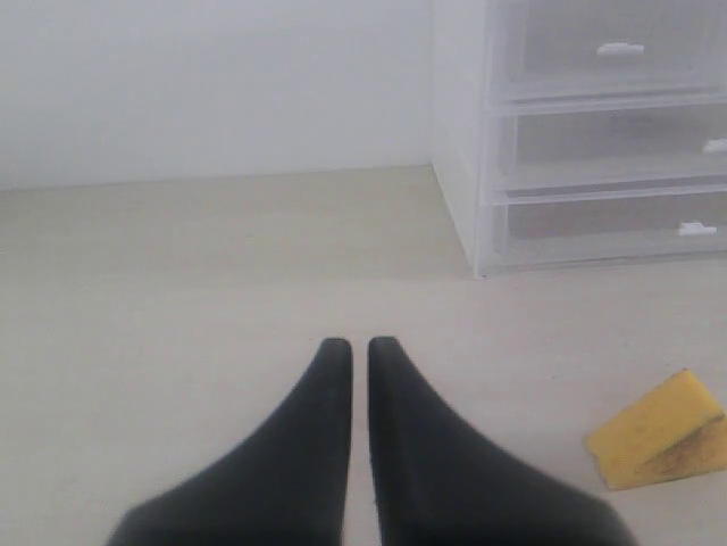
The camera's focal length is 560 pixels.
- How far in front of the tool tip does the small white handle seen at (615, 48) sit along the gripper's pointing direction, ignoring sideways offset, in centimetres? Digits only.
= 31.3
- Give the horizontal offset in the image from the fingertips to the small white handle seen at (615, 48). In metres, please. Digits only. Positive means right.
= +0.174
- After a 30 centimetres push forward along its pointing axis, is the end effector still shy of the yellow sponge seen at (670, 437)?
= No.
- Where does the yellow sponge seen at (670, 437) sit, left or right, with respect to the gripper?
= right
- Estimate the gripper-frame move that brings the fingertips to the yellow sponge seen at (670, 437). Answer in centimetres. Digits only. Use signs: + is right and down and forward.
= [+16.0, +12.4, +14.1]
